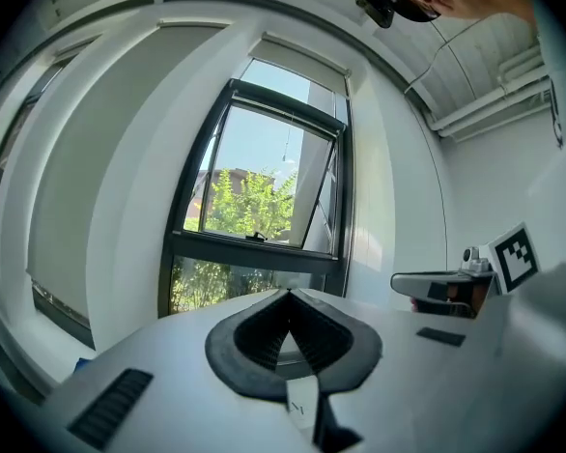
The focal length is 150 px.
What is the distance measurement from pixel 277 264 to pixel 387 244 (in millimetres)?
435

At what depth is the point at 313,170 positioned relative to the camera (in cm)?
87.3

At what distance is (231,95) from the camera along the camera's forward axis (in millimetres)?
564

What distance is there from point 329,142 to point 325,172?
204mm

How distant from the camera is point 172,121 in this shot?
0.904ft

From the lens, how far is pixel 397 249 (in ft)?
1.463

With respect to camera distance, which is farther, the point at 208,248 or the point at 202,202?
the point at 202,202

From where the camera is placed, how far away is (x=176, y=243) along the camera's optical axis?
464 mm

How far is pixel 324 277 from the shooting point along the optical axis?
29.14 inches

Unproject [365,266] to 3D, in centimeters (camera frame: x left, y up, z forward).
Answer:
(-34.6, -17.1, 55.8)

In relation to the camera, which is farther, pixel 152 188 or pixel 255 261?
pixel 255 261

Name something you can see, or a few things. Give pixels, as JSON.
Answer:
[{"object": "small white tag", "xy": [298, 409]}]

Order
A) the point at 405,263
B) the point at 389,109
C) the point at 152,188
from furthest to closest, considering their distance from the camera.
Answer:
the point at 389,109, the point at 405,263, the point at 152,188

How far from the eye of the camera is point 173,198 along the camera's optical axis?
1.444ft

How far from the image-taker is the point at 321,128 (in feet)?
2.519

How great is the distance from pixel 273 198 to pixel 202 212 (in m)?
0.425

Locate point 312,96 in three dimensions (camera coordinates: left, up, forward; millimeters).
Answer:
(-216, 979, 850)

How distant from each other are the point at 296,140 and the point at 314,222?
533 mm
